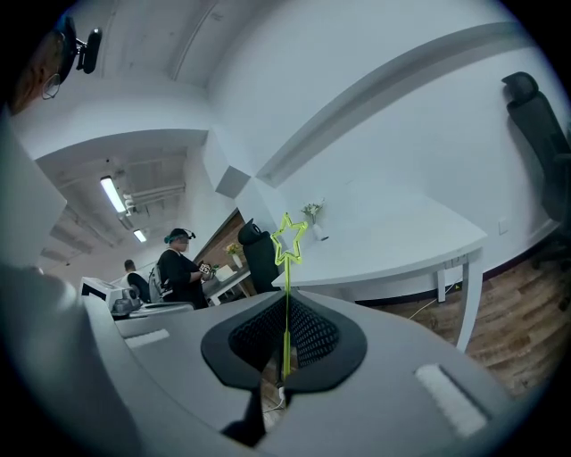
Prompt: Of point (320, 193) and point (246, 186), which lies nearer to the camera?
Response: point (320, 193)

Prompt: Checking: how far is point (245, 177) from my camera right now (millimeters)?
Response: 1089

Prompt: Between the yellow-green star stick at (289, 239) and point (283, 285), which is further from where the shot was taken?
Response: yellow-green star stick at (289, 239)

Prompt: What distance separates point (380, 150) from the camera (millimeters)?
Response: 641

